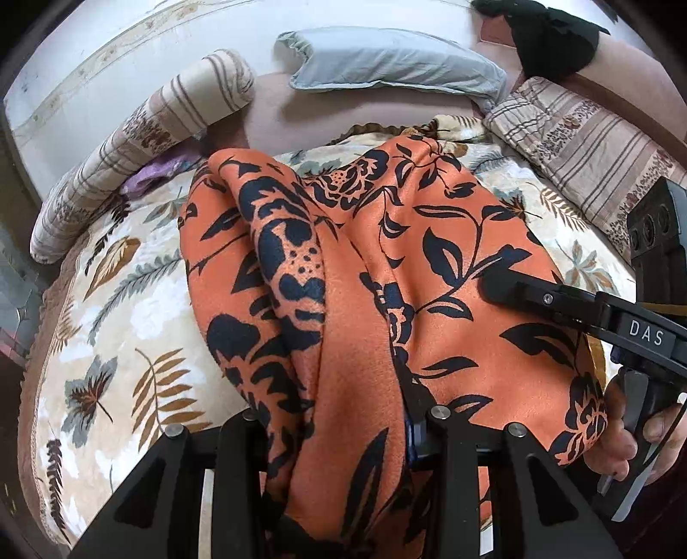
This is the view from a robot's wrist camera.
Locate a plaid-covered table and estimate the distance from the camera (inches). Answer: Not in view
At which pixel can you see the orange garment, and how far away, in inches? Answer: x=387, y=267, 5.5 in
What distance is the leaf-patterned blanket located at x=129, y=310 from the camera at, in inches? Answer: 11.8
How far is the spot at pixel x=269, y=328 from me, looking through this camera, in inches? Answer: 3.1
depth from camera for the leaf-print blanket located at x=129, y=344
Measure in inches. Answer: 10.5
